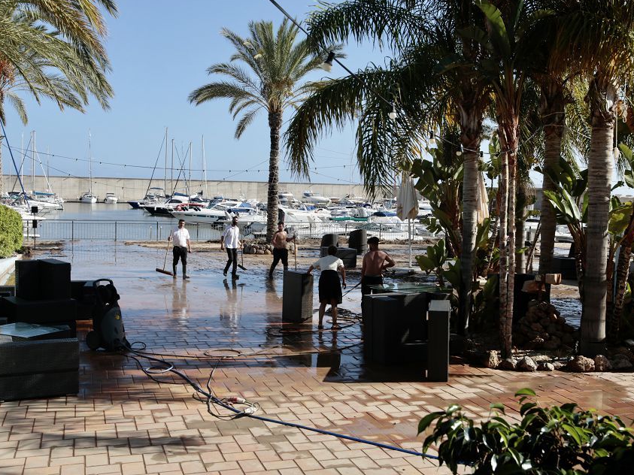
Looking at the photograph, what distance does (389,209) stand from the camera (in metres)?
75.0

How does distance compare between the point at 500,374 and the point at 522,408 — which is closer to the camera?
the point at 522,408

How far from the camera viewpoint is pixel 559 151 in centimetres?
1277

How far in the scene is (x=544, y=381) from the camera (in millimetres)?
8402

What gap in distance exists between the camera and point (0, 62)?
20.8 metres

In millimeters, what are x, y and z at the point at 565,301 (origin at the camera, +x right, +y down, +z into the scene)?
(5821, 1508, 16293)

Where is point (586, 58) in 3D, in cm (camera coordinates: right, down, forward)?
(331, -219, 854)

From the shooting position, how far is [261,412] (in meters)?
6.90

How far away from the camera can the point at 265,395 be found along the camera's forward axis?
24.7 feet

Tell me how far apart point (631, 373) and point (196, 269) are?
1485cm

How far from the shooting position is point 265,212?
202ft

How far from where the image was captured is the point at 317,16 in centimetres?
1171

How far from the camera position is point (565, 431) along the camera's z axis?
8.97 feet

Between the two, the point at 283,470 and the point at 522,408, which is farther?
the point at 283,470

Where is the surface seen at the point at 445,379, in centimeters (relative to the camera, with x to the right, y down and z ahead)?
(153, 169, 828)

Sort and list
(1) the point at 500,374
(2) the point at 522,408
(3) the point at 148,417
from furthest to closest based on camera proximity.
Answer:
1. (1) the point at 500,374
2. (3) the point at 148,417
3. (2) the point at 522,408

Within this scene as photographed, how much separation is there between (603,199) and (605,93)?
4.63ft

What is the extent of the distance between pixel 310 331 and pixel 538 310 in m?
3.63

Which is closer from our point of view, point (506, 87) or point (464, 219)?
point (506, 87)

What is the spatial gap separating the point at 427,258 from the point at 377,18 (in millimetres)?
4285

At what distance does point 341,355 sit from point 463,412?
9.41 ft

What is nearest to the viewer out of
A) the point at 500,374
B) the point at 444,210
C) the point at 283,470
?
the point at 283,470

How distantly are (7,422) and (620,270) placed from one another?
821cm
